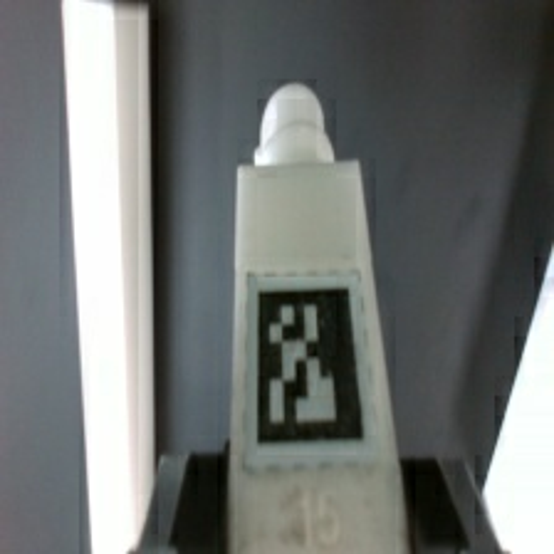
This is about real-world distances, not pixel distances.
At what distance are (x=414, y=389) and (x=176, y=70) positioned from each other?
0.142 metres

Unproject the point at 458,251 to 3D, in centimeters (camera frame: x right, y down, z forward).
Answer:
(8.0, -0.6, 17.7)

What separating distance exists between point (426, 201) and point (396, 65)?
0.119 ft

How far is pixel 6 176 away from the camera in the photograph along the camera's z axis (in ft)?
0.663

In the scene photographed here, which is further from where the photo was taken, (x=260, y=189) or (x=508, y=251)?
(x=508, y=251)

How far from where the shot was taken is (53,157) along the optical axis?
19.7 centimetres

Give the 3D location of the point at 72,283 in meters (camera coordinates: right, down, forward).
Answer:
(-0.111, 0.003, 0.209)

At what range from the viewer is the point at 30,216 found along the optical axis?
0.204 metres

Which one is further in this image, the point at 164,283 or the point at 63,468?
the point at 63,468

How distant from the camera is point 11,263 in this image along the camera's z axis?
211 mm

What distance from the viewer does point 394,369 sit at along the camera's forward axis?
191 mm

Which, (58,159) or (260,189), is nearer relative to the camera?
(260,189)

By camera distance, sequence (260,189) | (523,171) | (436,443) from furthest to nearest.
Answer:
(436,443) > (523,171) > (260,189)

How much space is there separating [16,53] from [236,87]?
10.9 cm

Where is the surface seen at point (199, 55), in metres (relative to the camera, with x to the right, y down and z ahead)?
(-0.037, -0.055, 0.178)

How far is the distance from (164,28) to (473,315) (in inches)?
6.29

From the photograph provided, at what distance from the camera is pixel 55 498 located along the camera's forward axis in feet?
0.777

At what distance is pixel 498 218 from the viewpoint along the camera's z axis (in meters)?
0.173

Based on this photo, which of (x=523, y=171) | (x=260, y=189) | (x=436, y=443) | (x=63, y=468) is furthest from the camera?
(x=63, y=468)

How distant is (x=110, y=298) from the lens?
0.606 ft

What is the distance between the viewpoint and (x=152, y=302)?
0.201 metres

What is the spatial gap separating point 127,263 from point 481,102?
16.2cm

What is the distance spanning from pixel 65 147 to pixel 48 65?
0.022 meters
